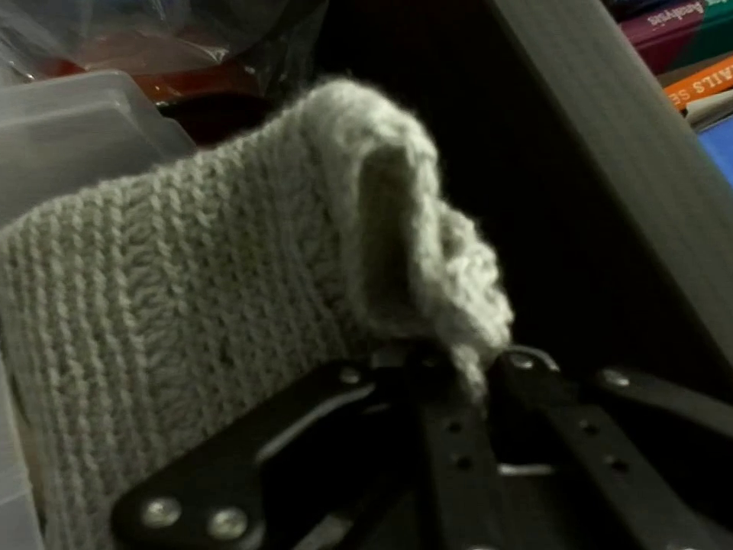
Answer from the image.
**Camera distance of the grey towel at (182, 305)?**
Around 14.6 centimeters.

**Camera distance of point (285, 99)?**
Around 33.9 centimeters.

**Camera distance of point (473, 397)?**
Around 11.0 centimeters.

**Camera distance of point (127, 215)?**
Around 15.0 centimeters.

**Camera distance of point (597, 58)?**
Around 14.5 centimeters.

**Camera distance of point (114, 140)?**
Around 23.3 centimeters.

